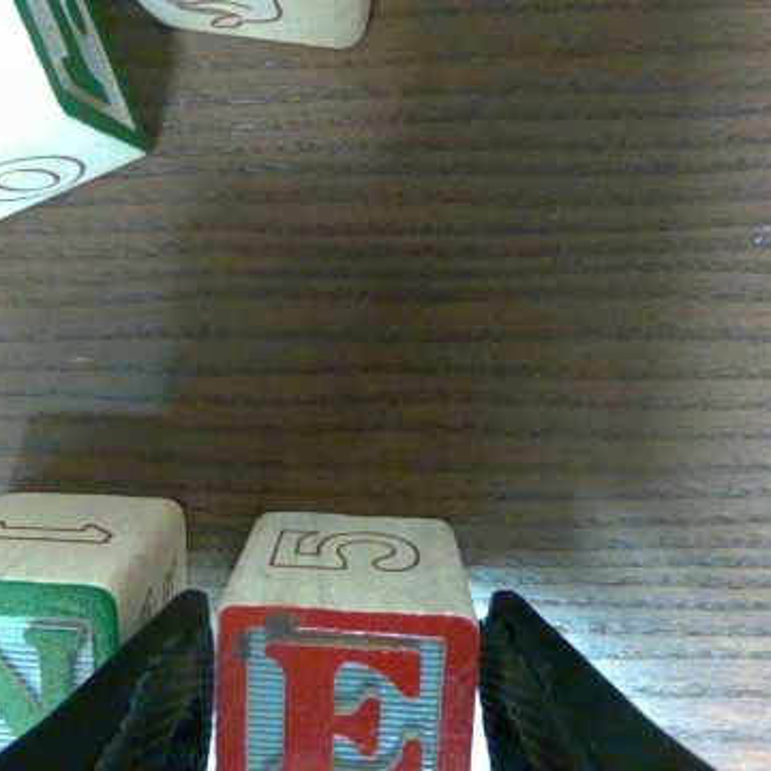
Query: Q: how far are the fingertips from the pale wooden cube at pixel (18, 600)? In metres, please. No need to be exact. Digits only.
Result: 0.04
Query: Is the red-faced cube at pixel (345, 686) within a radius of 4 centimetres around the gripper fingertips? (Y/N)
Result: Y.
